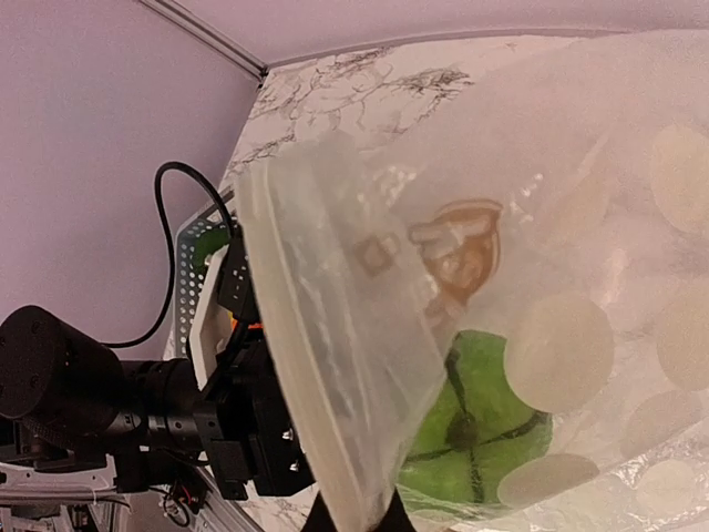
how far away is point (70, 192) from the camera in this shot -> 541 millimetres
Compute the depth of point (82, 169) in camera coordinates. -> 549 millimetres
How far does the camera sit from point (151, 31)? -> 569 millimetres
